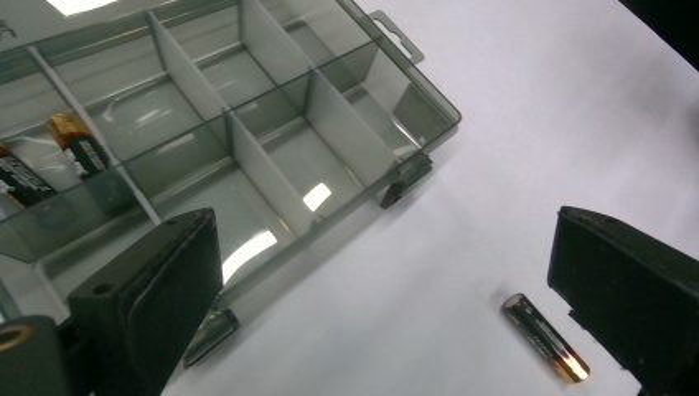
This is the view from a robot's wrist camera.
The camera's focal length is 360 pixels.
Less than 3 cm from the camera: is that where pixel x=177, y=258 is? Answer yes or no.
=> No
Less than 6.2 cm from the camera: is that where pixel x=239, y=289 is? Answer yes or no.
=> No
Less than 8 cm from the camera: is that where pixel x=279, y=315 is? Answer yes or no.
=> No
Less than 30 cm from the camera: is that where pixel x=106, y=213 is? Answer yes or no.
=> Yes
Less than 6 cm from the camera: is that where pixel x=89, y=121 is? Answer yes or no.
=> No
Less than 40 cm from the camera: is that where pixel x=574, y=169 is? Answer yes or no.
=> Yes
